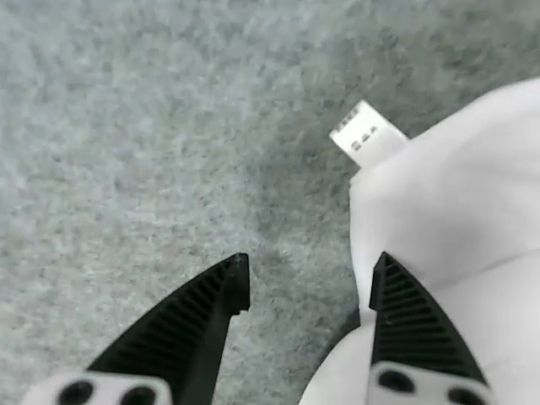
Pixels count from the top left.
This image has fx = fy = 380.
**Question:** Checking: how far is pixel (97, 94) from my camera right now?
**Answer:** 4.5 inches or so.

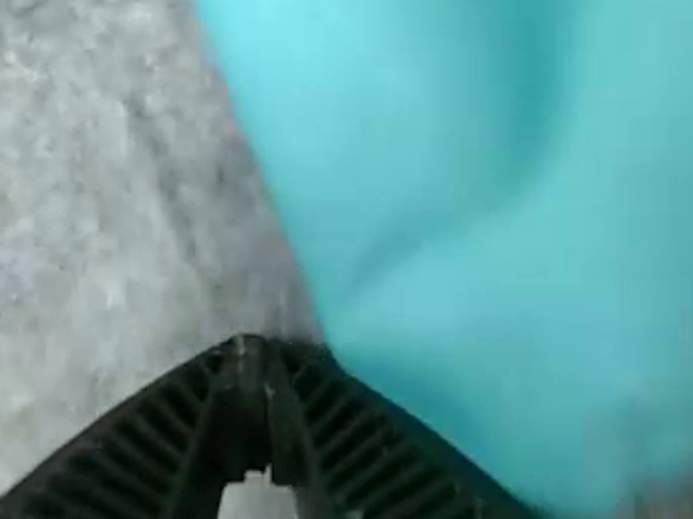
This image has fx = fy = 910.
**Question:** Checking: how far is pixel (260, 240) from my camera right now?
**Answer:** 4.9 inches or so.

